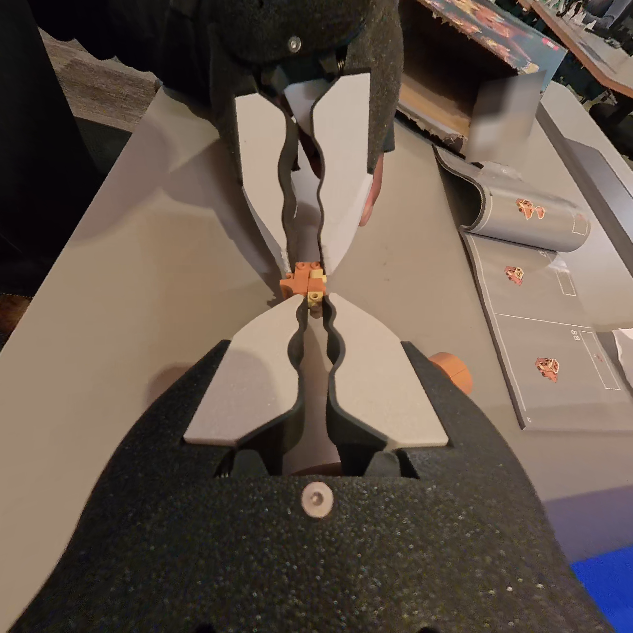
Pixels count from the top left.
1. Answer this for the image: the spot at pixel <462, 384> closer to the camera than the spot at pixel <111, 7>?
yes
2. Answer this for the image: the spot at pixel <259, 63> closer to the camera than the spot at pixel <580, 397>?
yes
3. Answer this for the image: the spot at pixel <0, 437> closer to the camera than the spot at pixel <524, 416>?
yes
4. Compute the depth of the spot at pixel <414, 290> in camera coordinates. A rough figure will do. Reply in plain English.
23cm or so.
